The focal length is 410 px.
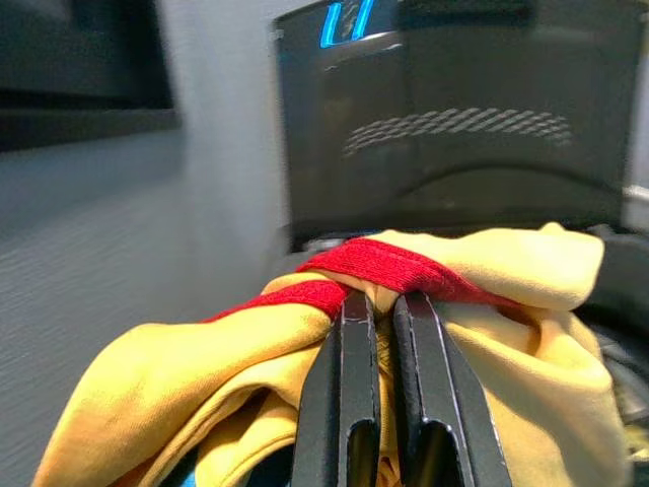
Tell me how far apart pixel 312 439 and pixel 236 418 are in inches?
1.47

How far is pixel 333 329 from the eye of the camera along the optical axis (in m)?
0.092

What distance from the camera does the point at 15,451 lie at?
11.16 inches

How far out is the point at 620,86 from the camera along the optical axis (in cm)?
48.6

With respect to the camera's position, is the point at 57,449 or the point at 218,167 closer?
the point at 57,449

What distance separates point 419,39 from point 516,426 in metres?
0.463

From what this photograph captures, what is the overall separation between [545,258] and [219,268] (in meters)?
0.640

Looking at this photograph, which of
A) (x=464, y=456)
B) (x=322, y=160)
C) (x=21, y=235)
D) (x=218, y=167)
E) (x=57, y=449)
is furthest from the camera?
(x=218, y=167)

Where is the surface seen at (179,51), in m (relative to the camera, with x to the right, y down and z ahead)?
(-0.211, -0.269, 0.580)

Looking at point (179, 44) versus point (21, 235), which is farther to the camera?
point (179, 44)

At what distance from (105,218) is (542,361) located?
1.354 ft

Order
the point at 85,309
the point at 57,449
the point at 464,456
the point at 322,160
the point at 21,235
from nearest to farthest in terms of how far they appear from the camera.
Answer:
the point at 464,456 → the point at 57,449 → the point at 21,235 → the point at 85,309 → the point at 322,160

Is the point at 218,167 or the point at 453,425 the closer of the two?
the point at 453,425

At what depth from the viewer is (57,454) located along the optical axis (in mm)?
90

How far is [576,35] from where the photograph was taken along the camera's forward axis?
1.533 ft

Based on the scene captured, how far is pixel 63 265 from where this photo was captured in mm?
336

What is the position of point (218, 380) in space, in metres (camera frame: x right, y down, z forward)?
(-0.025, 0.032, 0.094)

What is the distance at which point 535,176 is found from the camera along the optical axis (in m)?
0.527

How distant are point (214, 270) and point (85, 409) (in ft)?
2.053

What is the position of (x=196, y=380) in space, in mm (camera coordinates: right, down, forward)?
(-30, 32, 93)

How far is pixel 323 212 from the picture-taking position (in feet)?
1.730

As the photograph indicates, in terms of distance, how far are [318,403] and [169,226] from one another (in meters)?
0.538

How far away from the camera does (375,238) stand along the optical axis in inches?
4.44
